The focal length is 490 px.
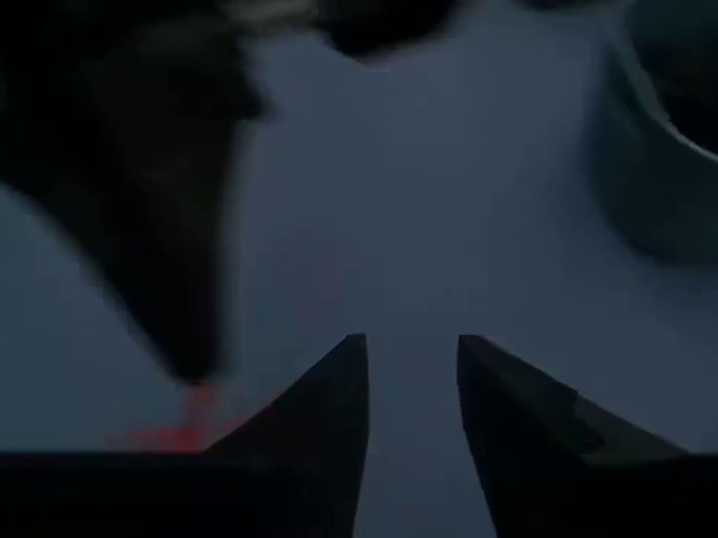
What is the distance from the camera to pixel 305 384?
0.257 feet

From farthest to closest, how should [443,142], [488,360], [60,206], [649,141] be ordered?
[443,142] → [649,141] → [60,206] → [488,360]

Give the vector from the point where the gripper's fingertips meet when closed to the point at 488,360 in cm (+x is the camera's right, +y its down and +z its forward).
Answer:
(1.0, -0.2, -2.0)

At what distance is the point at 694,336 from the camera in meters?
0.227

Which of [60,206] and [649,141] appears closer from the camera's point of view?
[60,206]

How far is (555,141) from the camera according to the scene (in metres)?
0.310

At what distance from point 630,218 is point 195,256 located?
0.735 ft

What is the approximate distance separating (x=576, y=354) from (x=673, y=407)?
0.148 ft

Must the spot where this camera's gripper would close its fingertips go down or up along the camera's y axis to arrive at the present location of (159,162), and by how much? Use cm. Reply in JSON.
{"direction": "up", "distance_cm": 4.4}

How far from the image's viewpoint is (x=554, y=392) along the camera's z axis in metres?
0.076

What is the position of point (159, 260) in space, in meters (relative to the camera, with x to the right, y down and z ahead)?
(-0.048, -0.002, 0.118)

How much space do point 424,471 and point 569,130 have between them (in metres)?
0.235

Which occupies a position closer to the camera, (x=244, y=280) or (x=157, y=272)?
(x=157, y=272)

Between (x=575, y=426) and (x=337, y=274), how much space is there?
204 millimetres

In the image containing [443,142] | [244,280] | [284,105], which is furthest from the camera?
[284,105]

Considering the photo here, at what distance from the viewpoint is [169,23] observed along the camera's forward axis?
0.112m

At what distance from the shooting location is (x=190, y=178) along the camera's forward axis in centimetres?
12.0

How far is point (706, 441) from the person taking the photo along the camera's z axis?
0.200 m

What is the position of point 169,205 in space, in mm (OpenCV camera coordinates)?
(-45, -15, 116)

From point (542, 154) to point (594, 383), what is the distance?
15.1cm

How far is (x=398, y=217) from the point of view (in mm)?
283

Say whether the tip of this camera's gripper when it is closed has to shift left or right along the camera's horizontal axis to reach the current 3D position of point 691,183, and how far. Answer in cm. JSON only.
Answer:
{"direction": "right", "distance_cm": 12.7}

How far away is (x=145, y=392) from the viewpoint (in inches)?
9.14

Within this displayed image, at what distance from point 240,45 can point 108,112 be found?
0.035 meters

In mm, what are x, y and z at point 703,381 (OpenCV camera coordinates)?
(156, 51, 215)

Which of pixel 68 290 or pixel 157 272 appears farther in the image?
pixel 68 290

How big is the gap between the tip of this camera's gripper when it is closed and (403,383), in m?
0.121
